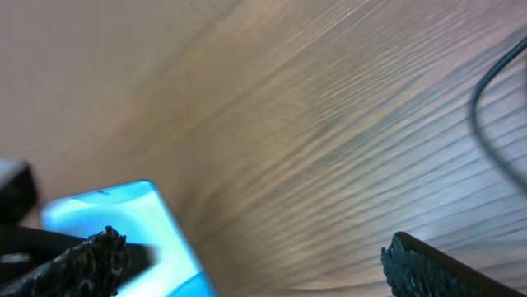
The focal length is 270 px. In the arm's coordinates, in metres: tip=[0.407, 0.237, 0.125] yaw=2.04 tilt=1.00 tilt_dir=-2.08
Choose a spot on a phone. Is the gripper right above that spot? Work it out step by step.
Phone: at (125, 206)
Where the gripper would land: (381, 246)
Error right in the picture ≈ -0.122 m
Error up in the picture ≈ 0.024 m
Picture right, in the arm's axes = (cos(yaw), sin(yaw)) = (cos(2.04), sin(2.04)) = (-0.452, 0.892)
Picture up, in the arm's axes = (-sin(yaw), cos(yaw)) = (-0.892, -0.452)
Move = error right × picture right + error up × picture up = -0.122 × (-0.452, 0.892) + 0.024 × (-0.892, -0.452) = (0.034, -0.120) m
Target = tip + move = (0.407, 0.237) + (0.034, -0.120) = (0.441, 0.117) m
Length of the move = √(0.034² + (-0.120)²) = 0.125 m
Lined up (within 0.02 m)? 0.125 ≥ 0.02, so no
